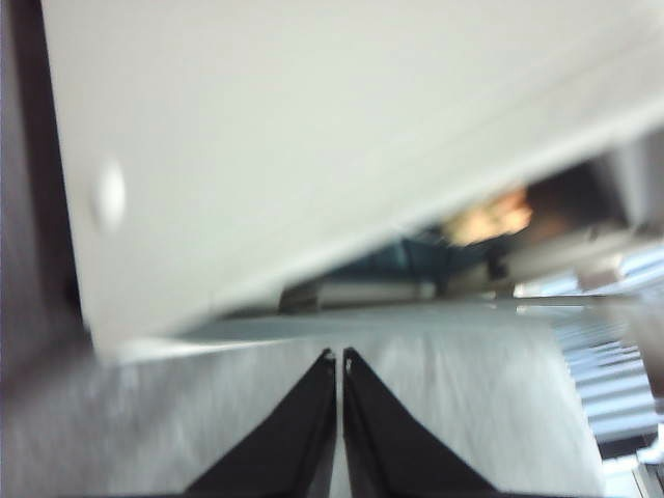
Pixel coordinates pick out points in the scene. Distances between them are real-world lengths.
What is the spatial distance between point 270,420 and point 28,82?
0.680 ft

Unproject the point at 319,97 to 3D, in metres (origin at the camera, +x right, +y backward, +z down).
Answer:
(-0.005, -0.110, -0.036)

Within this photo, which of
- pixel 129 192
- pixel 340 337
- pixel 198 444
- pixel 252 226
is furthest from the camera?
pixel 340 337

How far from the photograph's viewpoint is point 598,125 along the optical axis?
81mm

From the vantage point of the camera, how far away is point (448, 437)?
1.335 feet

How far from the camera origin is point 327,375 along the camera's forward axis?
100 millimetres

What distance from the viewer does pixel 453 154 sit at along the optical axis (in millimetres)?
93

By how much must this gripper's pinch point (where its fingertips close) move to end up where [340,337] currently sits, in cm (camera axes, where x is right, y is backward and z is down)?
(0.1, -19.7, 3.5)

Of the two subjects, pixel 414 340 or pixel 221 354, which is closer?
pixel 221 354

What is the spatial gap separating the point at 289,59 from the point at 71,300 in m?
0.14

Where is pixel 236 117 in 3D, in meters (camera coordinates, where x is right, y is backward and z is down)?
(-0.027, -0.124, -0.035)

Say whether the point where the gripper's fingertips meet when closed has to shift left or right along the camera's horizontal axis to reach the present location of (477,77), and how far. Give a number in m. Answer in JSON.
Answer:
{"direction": "right", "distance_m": 0.027}

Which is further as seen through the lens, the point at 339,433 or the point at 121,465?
the point at 121,465

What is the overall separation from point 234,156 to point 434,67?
0.06m

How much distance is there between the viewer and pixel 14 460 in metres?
0.15

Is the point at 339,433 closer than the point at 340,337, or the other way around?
the point at 339,433

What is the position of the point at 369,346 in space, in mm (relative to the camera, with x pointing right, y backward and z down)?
(23, -357, 73)

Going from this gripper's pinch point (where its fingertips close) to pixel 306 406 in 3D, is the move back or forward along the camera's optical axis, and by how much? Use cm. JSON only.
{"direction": "back", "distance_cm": 4.4}

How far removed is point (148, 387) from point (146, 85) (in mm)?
126

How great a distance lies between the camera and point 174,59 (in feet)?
0.46

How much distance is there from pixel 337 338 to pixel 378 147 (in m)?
0.24

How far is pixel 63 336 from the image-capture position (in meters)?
0.18

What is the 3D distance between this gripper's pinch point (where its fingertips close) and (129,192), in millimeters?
81

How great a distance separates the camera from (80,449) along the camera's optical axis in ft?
0.57

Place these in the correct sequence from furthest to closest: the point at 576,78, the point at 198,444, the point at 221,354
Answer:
the point at 221,354, the point at 198,444, the point at 576,78

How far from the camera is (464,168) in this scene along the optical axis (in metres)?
0.09

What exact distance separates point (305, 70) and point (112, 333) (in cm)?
10.3
